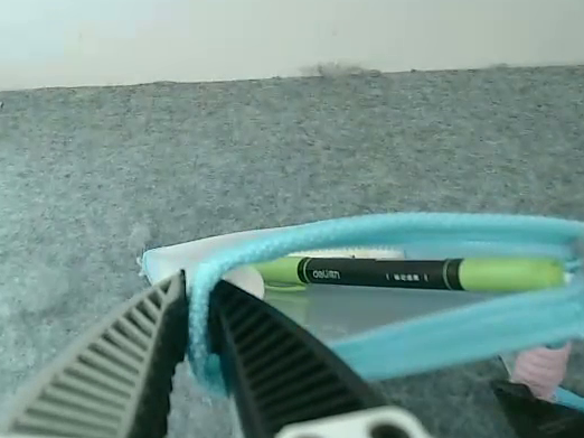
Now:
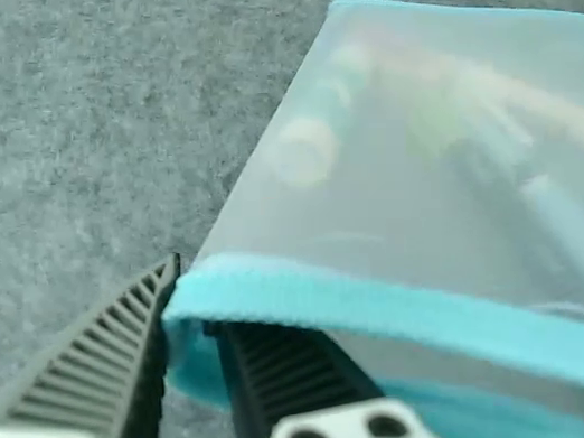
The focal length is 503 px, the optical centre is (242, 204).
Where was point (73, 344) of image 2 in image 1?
on the gripper
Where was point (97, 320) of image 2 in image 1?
on the gripper
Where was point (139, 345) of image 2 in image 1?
on the gripper
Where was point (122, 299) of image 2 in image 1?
on the gripper
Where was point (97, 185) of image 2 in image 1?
hidden
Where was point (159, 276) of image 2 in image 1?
on the gripper
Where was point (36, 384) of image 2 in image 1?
on the gripper
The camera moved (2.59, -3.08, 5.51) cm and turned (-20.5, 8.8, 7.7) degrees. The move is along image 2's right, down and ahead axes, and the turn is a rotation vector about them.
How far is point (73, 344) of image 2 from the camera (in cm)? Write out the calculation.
Same point in image 1: it moves with the camera, so can't triangulate
Depth by eye ≈ 9.5 cm
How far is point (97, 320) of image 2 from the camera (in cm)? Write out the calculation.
Same point in image 1: it moves with the camera, so can't triangulate
Depth by eye ≈ 10.3 cm
